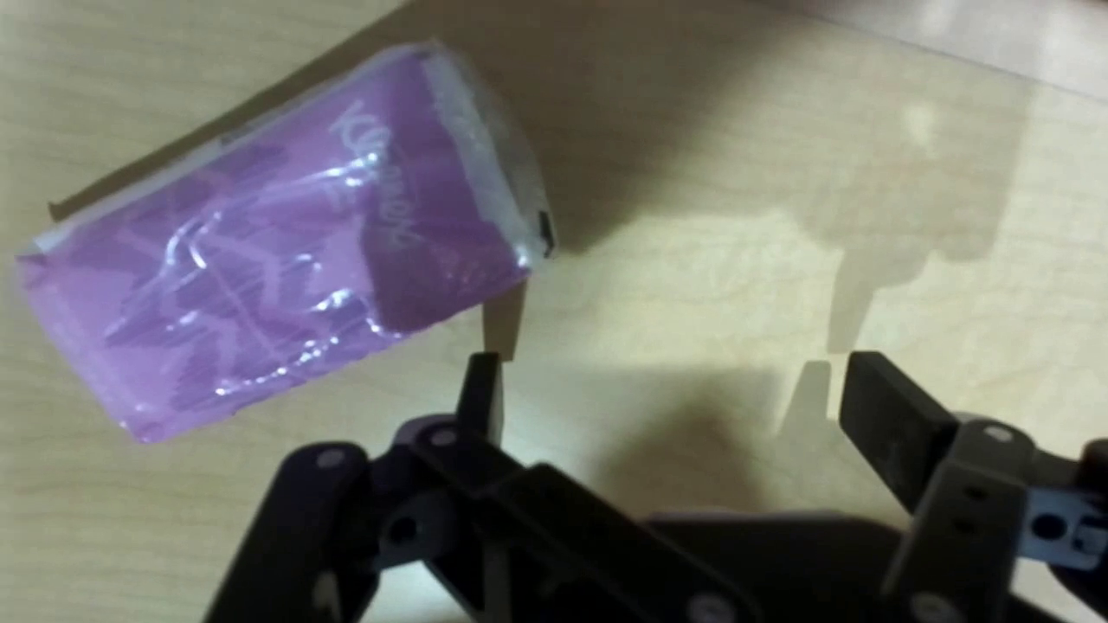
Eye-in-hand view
The purple packet measures 5.9 centimeters across.
At full length, the purple packet measures close to 11.7 centimeters.
The distance between the lens and the purple packet is 14.1 centimeters.
